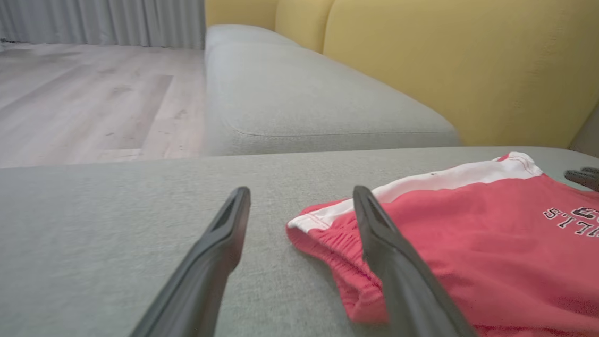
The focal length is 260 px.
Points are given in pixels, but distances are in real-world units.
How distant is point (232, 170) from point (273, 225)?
0.097 meters

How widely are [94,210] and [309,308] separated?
0.174m

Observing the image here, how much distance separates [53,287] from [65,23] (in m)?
3.791

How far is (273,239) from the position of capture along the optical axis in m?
0.179

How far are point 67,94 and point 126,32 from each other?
75.12 inches

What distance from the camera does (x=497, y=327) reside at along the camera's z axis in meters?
0.120

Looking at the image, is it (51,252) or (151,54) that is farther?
(151,54)

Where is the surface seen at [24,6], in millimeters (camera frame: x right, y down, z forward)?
(-2779, -1640, 2473)

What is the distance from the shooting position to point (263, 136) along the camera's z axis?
452mm

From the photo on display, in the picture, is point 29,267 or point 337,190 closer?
point 29,267

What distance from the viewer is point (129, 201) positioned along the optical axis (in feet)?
0.674

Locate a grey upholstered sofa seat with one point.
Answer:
[306, 95]

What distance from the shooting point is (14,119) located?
1121 mm

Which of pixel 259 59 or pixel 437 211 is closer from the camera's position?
pixel 437 211

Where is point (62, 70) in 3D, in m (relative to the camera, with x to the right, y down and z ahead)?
(-1.712, -0.708, 1.832)

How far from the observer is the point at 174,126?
1.229 metres

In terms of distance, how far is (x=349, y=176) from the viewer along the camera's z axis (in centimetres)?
26.8

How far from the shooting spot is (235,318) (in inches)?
5.13
